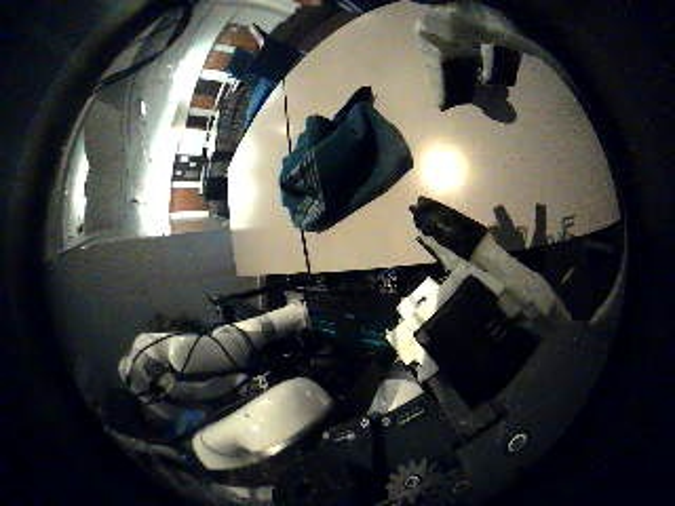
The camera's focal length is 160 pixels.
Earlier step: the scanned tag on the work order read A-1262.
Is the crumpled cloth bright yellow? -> No, the crumpled cloth is dark teal.
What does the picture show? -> A round fisheye view shows a crumpled teal cloth on a pale table, with white and black robotic equipment in front of it and a room beyond.
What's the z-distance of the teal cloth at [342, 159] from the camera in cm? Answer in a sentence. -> The distance between the lens and the teal cloth at [342, 159] is 23.0 cm.
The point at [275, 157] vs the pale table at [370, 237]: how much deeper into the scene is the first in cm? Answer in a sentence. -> How much farther the point at [275, 157] is than the pale table at [370, 237] from the camera: 20.4 cm.
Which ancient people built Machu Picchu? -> The Inca
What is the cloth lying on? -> It is lying on a pale, smooth tabletop.
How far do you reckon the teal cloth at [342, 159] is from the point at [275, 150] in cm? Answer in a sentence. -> The teal cloth at [342, 159] and the point at [275, 150] sit about 42.5 cm from each other.
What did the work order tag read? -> The work order tag read A-1262.
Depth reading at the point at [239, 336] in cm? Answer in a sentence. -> From where the picture was taken, the point at [239, 336] is about 35.5 cm away.
